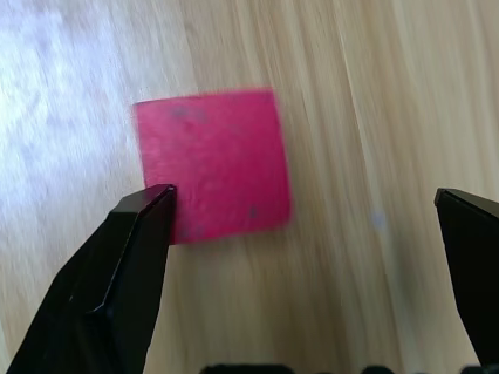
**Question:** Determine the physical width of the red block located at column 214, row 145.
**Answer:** around 4.0 centimetres

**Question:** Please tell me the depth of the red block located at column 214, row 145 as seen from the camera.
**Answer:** around 13.2 centimetres

